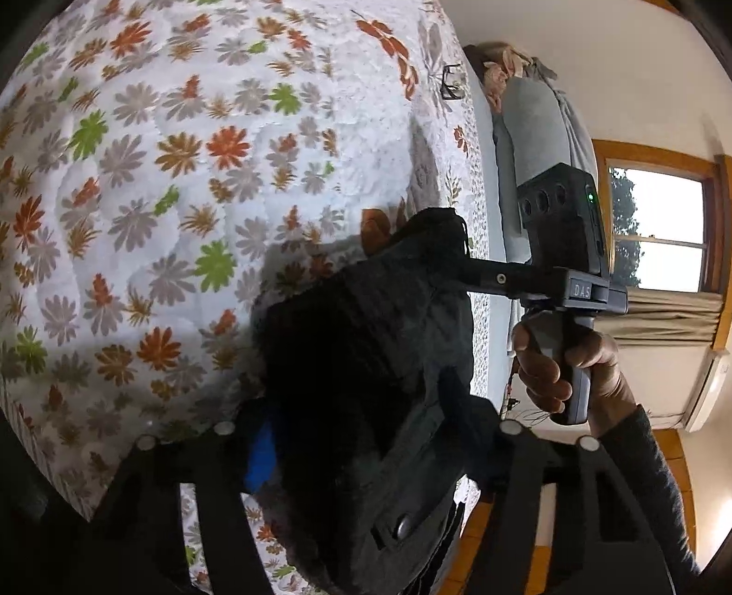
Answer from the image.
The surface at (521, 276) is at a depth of 13.3 centimeters.
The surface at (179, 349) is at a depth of 7.0 centimeters.
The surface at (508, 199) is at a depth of 99.0 centimeters.
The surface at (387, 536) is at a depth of 11.2 centimeters.
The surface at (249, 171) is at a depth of 7.8 centimeters.
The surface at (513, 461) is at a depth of 6.2 centimeters.
